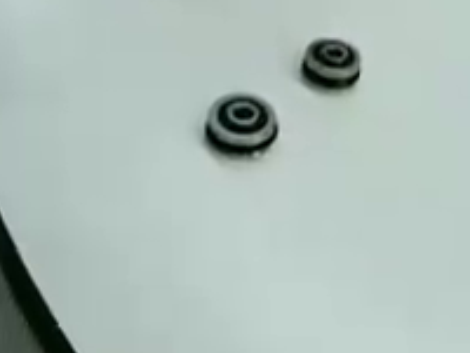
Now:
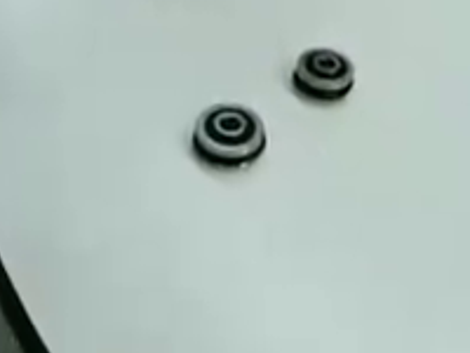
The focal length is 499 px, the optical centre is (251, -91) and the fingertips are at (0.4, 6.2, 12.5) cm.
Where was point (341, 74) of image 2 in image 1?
[349, 63]
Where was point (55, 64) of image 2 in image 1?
[62, 60]
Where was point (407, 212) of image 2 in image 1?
[417, 199]
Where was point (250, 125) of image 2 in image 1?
[262, 115]
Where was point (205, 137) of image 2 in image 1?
[218, 126]
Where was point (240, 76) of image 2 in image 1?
[247, 70]
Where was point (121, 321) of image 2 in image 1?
[138, 313]
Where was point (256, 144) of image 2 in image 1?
[268, 133]
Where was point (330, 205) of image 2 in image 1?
[341, 193]
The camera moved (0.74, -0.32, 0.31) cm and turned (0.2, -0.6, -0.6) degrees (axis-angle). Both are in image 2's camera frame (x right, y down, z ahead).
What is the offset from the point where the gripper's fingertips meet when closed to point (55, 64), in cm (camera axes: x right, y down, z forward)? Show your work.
In image 1: (62, 60)
Lens distortion: too large to triangulate
Depth ≈ 32.9 cm
Right of the camera ≈ -14.2 cm
Down from the camera ≈ 11.3 cm
From the fingertips = (right, down, depth) − fingertips = (-14.2, 11.3, 32.9) − (0.4, 6.2, 12.5) = (-14.6, 5.1, 20.4) cm
If I closed now, would that point be between the fingertips? no
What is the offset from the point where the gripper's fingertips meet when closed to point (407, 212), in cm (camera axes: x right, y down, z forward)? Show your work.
In image 1: (417, 199)
Lens distortion: significant, but it mostly cancels in the depth
Corrected for the turn = (417, 199) rotated by (-0.2, 0.6, 0.6) degrees = (420, 204)
Disparity in x = 420 − 407 = 13 px
Pixels from centre = 420 − 251 = 169 px
Depth = (focal length × move right − pixels from centre × move ahead) / disparity = (499 × 0.74 − 169 × 0.31) / 13 = (369.26 − 52.39) / 13 = 316.87 / 13 = 24.4 cm
Right of the camera ≈ 9.2 cm
Down from the camera ≈ 17.9 cm
From the fingertips = (right, down, depth) − fingertips = (9.2, 17.9, 24.4) − (0.4, 6.2, 12.5) = (8.8, 11.7, 11.9) cm
If I closed now, would that point be between the fingertips? no
